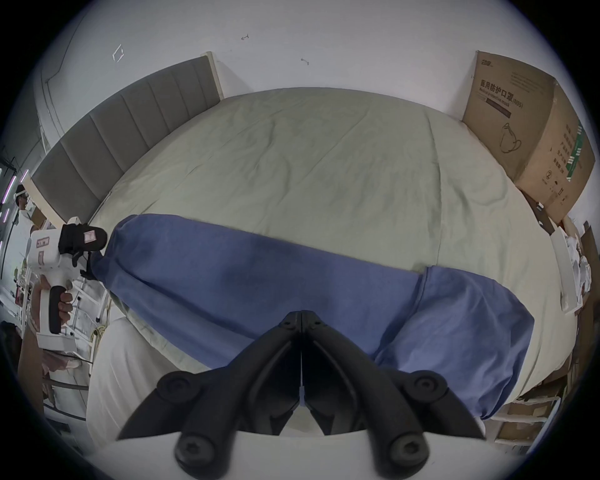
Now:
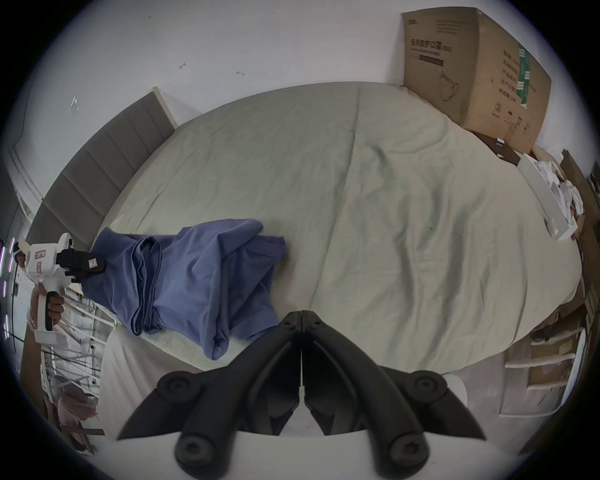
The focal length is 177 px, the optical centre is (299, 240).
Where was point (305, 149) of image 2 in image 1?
[392, 168]
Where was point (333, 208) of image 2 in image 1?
[429, 250]
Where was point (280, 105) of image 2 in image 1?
[349, 106]
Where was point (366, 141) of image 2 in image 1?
[448, 179]
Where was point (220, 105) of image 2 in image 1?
[275, 88]
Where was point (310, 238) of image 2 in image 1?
[409, 280]
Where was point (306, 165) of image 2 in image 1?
[397, 187]
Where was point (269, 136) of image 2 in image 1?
[347, 138]
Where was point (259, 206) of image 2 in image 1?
[349, 223]
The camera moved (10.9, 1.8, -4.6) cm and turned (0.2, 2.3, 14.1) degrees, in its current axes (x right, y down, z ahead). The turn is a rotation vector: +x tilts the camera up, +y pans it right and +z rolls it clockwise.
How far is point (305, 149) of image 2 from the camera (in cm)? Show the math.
Match in image 1: (392, 168)
Lens distortion: too large to triangulate
Depth by eye ≈ 32.7 cm
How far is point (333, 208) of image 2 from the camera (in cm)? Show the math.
Match in image 1: (429, 250)
Lens distortion: too large to triangulate
Depth by eye ≈ 23.9 cm
